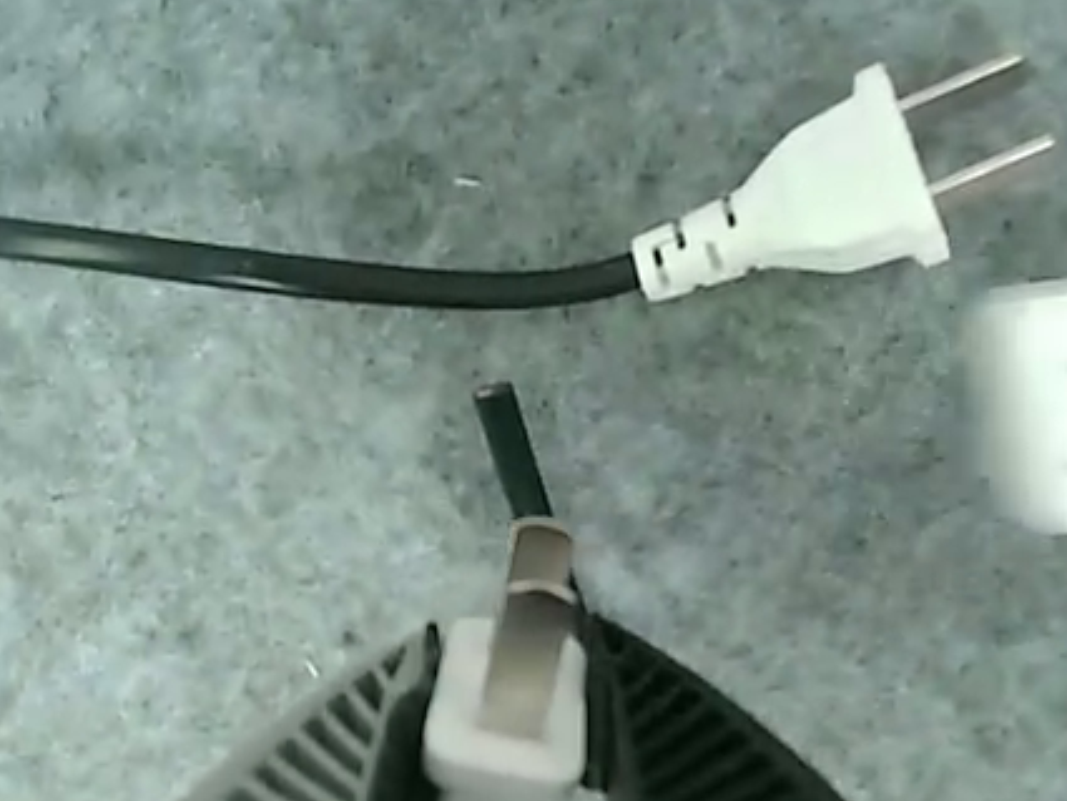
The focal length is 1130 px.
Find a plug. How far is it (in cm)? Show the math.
Position in the image: (842, 199)
Edges: (831, 109), (852, 271)
Size in the image = sqrt((852 - 831)^2 + (271 - 109)^2) = 163 px
Actual size: about 2.0 cm
Depth = focal length * actual size / size in the image = 1130 * 2.0 / 163 = 13.9 cm
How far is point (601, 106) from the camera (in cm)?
15.4
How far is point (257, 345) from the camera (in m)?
0.168
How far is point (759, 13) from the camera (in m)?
0.149
